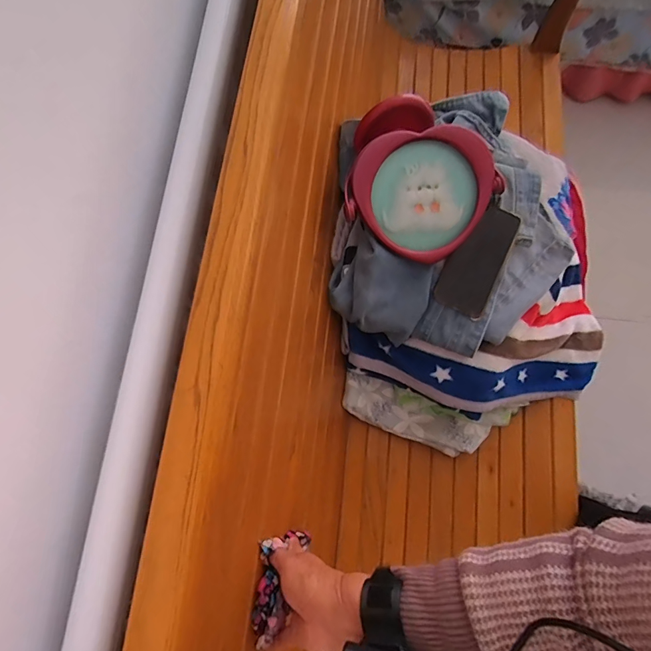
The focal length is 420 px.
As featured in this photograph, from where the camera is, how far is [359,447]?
79.4cm

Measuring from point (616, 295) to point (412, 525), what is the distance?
1144 millimetres

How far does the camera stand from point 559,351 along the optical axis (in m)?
0.775

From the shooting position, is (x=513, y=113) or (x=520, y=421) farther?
(x=513, y=113)

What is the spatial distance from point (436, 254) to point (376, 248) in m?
0.089

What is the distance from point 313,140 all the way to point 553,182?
1.437 feet

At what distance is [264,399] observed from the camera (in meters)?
0.448

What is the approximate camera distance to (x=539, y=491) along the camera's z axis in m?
0.801

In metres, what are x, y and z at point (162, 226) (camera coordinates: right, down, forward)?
(-0.172, -0.104, 0.442)

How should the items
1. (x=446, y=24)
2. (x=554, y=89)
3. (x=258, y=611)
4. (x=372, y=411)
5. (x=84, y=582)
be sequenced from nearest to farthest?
(x=84, y=582) < (x=258, y=611) < (x=372, y=411) < (x=554, y=89) < (x=446, y=24)

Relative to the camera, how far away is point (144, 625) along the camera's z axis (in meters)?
0.316

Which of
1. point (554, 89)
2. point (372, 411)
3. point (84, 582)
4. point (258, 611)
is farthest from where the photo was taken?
point (554, 89)

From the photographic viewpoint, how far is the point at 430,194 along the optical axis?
22.98 inches

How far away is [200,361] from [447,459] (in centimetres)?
60.2

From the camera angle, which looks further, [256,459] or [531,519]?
[531,519]

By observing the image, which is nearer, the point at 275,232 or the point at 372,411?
the point at 275,232

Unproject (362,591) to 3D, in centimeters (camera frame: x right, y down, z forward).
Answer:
(3.2, 23.4, 36.9)

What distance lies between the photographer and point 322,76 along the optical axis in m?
0.567

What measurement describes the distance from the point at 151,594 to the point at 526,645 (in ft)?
0.930

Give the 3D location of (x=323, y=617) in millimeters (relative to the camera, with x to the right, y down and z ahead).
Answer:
(-1, 260, 374)

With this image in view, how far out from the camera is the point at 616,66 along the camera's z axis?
1.328 m

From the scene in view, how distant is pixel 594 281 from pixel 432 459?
104.8 centimetres

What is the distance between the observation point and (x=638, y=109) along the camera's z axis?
1.515 m
